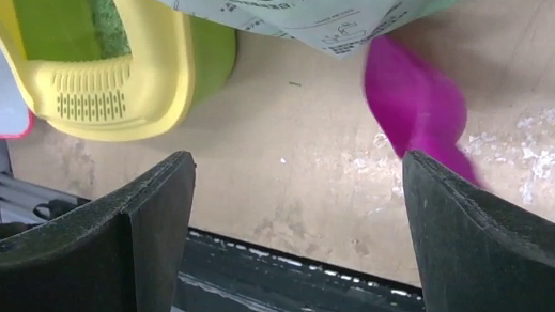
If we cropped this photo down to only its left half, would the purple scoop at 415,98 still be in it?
no

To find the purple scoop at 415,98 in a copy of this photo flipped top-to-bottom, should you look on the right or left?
right

